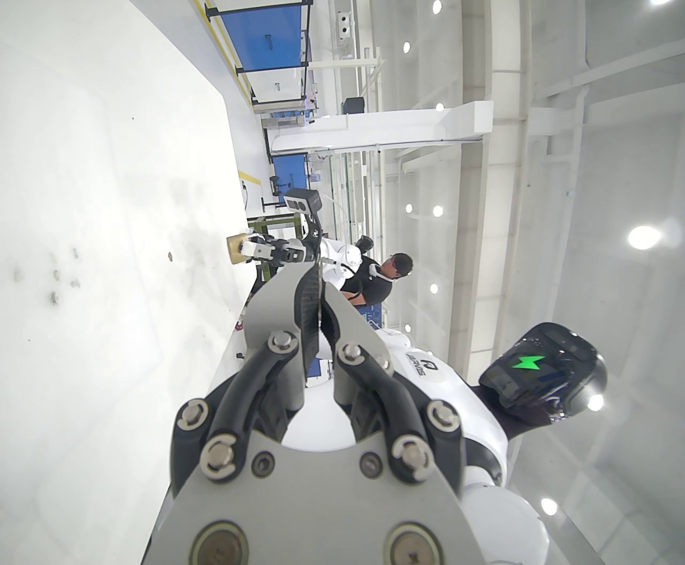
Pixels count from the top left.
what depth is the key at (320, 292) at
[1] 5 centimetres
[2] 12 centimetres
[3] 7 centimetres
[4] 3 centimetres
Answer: 2
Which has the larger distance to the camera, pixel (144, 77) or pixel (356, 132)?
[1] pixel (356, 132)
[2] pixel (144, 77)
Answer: 1
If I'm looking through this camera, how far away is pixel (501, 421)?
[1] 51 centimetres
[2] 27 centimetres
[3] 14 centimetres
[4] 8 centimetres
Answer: 1
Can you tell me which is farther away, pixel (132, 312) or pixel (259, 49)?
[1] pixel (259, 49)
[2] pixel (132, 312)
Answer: 1
